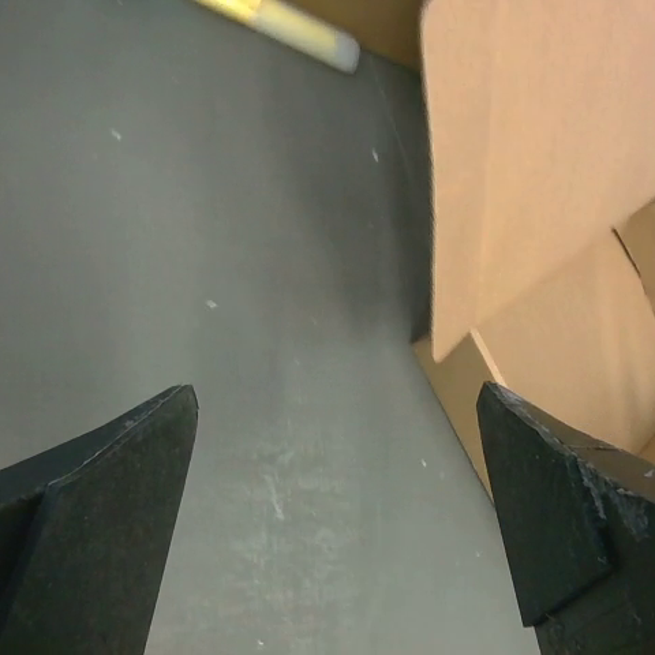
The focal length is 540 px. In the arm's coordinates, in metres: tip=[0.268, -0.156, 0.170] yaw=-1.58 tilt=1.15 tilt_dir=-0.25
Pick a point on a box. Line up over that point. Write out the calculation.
Box: pixel (584, 296)
Going straight down, the gripper lands at: (199, 422)
Error right in the picture ≈ 0.311 m
Error up in the picture ≈ 0.108 m
Picture right, in the arm's axes = (cos(yaw), sin(yaw)) = (cos(-1.58), sin(-1.58)) = (-0.009, -1.000)
Picture up, in the arm's axes = (-sin(yaw), cos(yaw)) = (1.000, -0.009)
Move = error right × picture right + error up × picture up = 0.311 × (-0.009, -1.000) + 0.108 × (1.000, -0.009) = (0.105, -0.312) m
Goal = tip + move = (0.268, -0.156) + (0.105, -0.312) = (0.373, -0.468) m
Length of the move = √(0.105² + (-0.312)²) = 0.329 m
Lined up before the move (within 0.02 m)? 0.329 ≥ 0.02, so no
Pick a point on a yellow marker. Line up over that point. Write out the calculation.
Yellow marker: pixel (274, 19)
Going straight down, the gripper lands at: (199, 422)
Error right in the picture ≈ 0.029 m
Error up in the picture ≈ 0.251 m
Picture right, in the arm's axes = (cos(yaw), sin(yaw)) = (cos(-1.58), sin(-1.58)) = (-0.009, -1.000)
Picture up, in the arm's axes = (-sin(yaw), cos(yaw)) = (1.000, -0.009)
Move = error right × picture right + error up × picture up = 0.029 × (-0.009, -1.000) + 0.251 × (1.000, -0.009) = (0.251, -0.031) m
Goal = tip + move = (0.268, -0.156) + (0.251, -0.031) = (0.519, -0.187) m
Length of the move = √(0.251² + (-0.031)²) = 0.253 m
Lined up before the move (within 0.02 m)? 0.253 ≥ 0.02, so no
